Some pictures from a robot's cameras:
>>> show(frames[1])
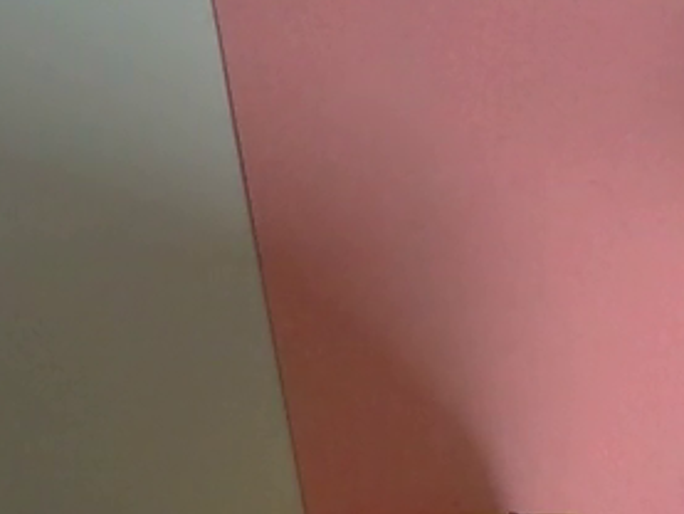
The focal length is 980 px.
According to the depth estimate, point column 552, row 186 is 3.5 inches from the camera.
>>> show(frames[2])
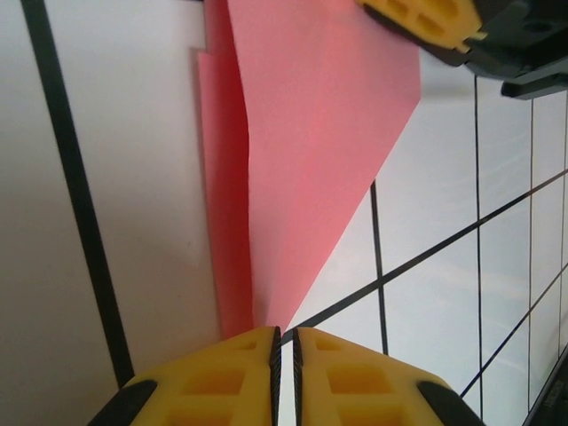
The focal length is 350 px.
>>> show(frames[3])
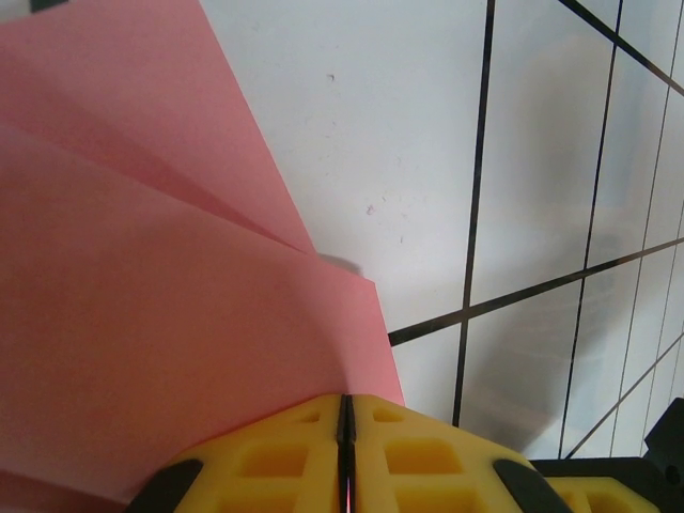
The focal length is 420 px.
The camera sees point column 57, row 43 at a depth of 2.0 inches.
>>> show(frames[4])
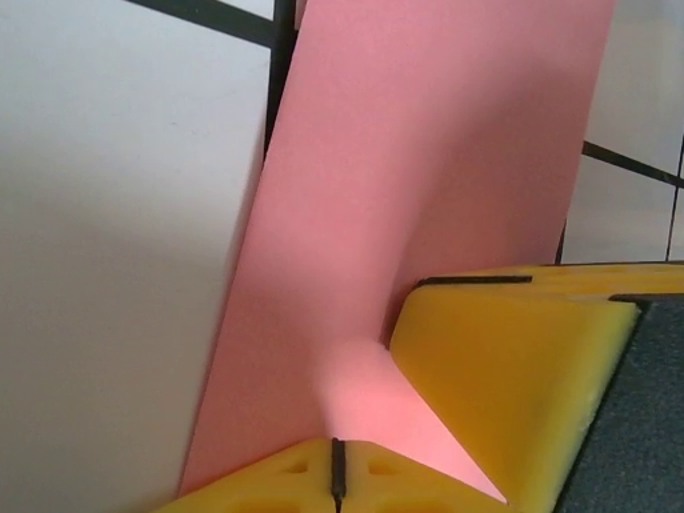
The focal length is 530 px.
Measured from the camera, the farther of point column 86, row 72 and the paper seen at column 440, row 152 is the paper seen at column 440, row 152.
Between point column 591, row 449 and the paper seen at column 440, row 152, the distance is 2.4 inches.
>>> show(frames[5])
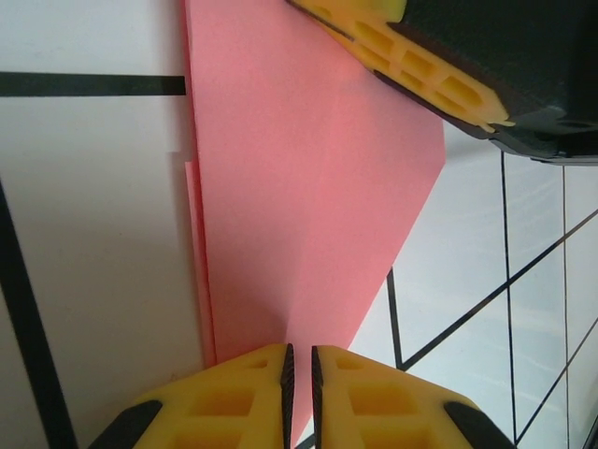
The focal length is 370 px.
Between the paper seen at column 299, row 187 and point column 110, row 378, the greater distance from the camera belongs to the paper seen at column 299, row 187.
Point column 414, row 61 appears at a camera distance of 3.3 inches.
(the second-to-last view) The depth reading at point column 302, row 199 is 3.3 inches.
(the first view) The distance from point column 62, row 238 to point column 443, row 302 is 1.2 inches.
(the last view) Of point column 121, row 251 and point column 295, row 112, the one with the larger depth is point column 295, row 112.
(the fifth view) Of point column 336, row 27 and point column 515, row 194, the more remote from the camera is point column 515, row 194.
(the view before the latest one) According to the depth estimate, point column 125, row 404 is 2.7 inches from the camera.
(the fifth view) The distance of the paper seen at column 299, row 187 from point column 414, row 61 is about 1.6 inches.
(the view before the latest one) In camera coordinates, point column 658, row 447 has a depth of 2.8 inches.
